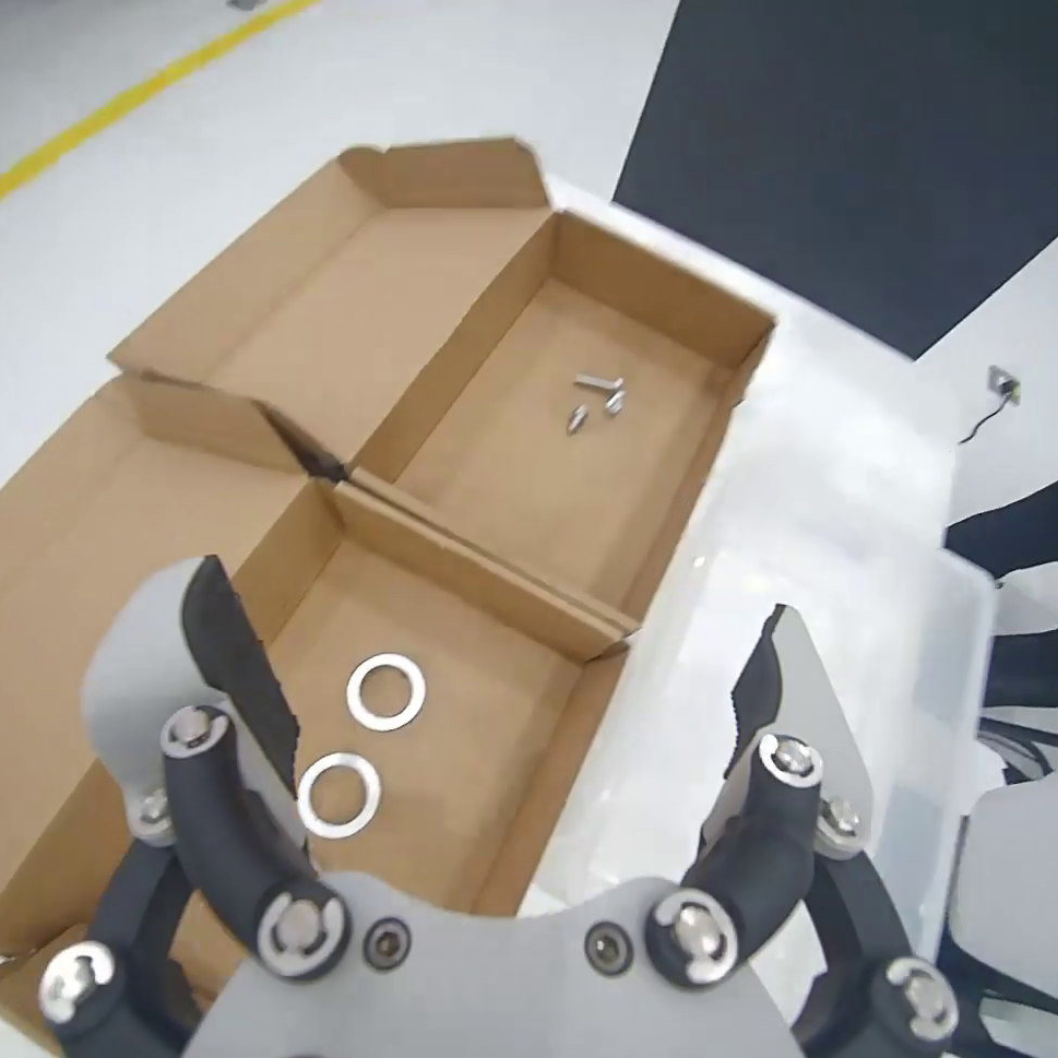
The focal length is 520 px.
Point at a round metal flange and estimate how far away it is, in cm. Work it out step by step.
Location: (352, 760)
Edges: (339, 752), (339, 839)
Size in the image = 839 - 752 = 87 px
Real size ≈ 5.1 cm
Depth = focal length · real size / size in the image = 520 · 5.1 / 87 = 30.5 cm
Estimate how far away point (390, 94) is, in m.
1.708
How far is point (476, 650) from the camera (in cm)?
37.3
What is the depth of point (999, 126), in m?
0.687
